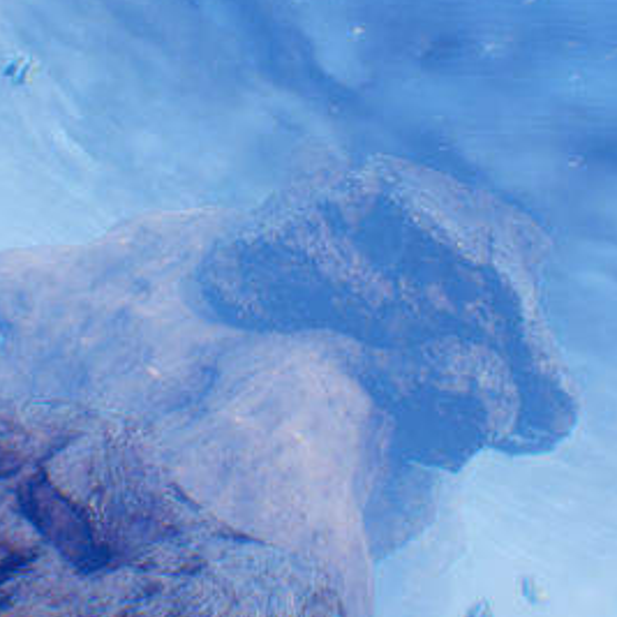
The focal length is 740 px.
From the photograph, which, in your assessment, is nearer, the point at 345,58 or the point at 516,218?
the point at 345,58

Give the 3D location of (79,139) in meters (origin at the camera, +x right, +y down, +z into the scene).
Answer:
(-8.40, -6.18, 25.88)

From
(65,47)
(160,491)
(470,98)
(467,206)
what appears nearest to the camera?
(160,491)

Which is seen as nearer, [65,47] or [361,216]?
[361,216]

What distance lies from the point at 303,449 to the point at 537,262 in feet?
20.4

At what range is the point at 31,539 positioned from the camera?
581 cm

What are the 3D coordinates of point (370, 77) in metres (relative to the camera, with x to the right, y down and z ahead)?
(1.14, -4.26, 13.12)

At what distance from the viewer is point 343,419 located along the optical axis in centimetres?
1302

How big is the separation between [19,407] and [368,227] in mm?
8381

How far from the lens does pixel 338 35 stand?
12407 mm

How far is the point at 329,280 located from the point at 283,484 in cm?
378

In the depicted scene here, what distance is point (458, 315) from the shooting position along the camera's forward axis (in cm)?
1342

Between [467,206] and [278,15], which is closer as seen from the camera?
[278,15]

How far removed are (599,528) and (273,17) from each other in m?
32.0

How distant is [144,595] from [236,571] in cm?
83

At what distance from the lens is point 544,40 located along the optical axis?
10183 millimetres

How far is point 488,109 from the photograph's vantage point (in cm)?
1232

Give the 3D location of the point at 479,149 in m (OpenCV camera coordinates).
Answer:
(3.13, -2.99, 13.56)

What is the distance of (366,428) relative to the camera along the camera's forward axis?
13.7 metres

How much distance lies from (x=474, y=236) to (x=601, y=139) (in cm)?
277

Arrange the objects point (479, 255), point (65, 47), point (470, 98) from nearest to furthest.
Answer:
point (470, 98) < point (479, 255) < point (65, 47)

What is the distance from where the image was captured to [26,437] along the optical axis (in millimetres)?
7073

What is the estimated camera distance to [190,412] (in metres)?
12.9
